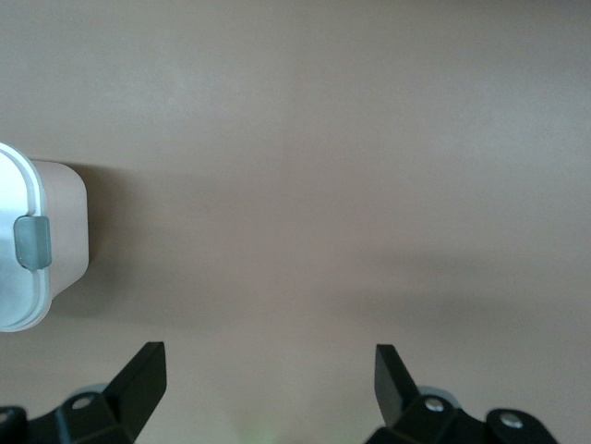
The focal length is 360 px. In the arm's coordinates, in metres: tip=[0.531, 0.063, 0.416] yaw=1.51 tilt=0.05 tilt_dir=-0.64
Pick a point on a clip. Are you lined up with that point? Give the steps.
Clip: pixel (34, 242)
Going straight down, the gripper lands at: (296, 218)
Gap right in the picture ≈ -0.307 m
Gap up in the picture ≈ -0.001 m
Picture right, in the arm's axes = (cos(yaw), sin(yaw)) = (cos(1.51), sin(1.51)) = (0.061, 0.998)
Picture up, in the arm's axes = (-sin(yaw), cos(yaw)) = (-0.998, 0.061)
Move = gap right · picture right + gap up · picture up = -0.307 · (0.061, 0.998) + (-0.001) · (-0.998, 0.061) = (-0.018, -0.306) m
Goal = tip + move = (0.531, 0.063) + (-0.018, -0.306) = (0.513, -0.243) m
Distance to move = √((-0.018)² + (-0.306)²) = 0.307 m
Lined up (within 0.02 m)? 0.307 ≥ 0.02, so no
